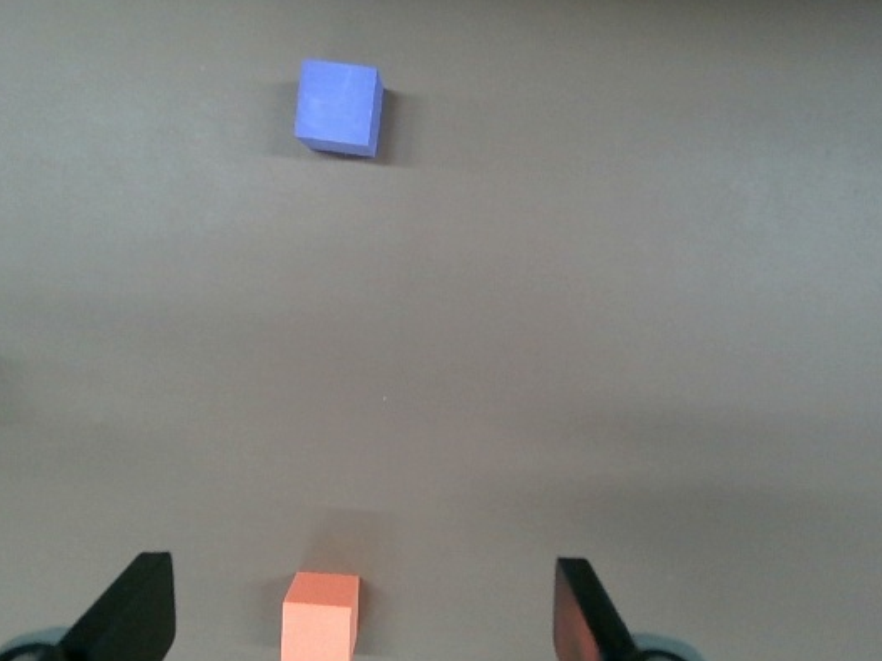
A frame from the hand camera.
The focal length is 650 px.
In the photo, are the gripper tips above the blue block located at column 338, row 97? No.
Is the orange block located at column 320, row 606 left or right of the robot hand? Left.
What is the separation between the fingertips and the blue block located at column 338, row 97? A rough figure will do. About 0.42m.
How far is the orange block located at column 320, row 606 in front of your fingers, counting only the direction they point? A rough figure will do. About 0.37m.
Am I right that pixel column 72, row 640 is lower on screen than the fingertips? Yes.
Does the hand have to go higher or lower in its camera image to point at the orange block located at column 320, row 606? Down.
